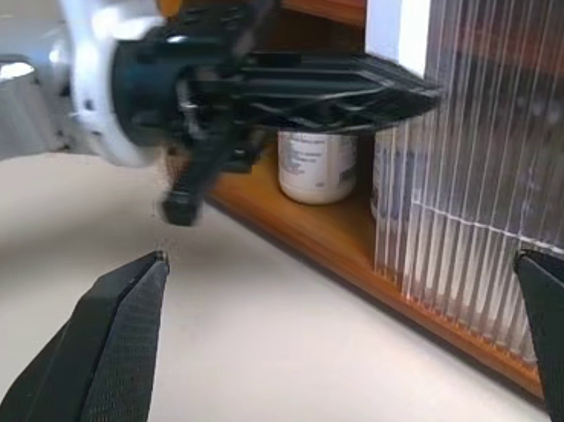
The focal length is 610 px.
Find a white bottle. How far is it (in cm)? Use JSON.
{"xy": [317, 162], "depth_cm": 39.8}
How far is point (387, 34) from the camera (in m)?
0.245
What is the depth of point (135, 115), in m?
0.219
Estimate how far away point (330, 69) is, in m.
0.210
